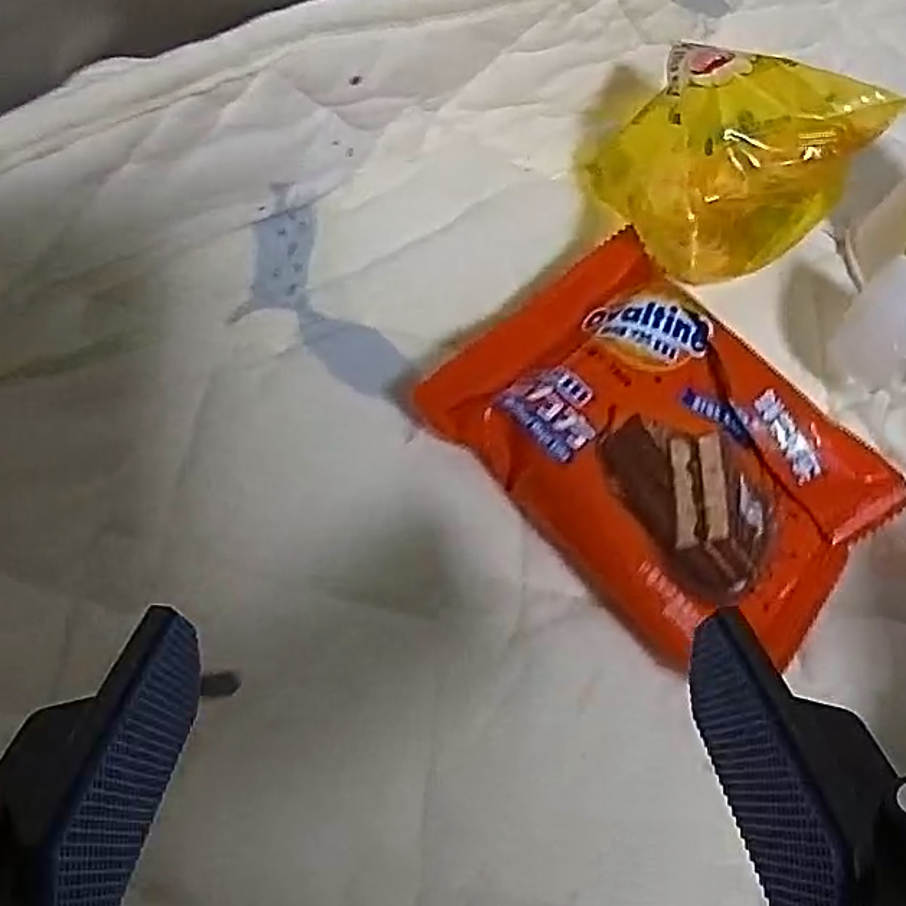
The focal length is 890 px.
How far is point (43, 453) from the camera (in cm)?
18.6
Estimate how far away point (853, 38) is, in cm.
38.0
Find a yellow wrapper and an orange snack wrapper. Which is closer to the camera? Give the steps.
Yellow wrapper: pixel (739, 154), depth ≈ 24.3 cm
Orange snack wrapper: pixel (667, 460), depth ≈ 20.4 cm
Comparison: 20.4 < 24.3
Answer: orange snack wrapper
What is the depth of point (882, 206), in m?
0.286
